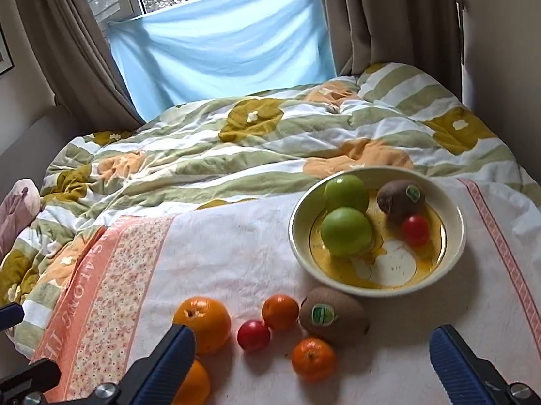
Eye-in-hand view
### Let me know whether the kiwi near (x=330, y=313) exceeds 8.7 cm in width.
No.

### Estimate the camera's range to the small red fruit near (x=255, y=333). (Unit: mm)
Around 266 mm.

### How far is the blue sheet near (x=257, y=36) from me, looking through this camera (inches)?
47.3 in from the camera.

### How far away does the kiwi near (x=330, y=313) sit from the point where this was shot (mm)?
Close to 252 mm.

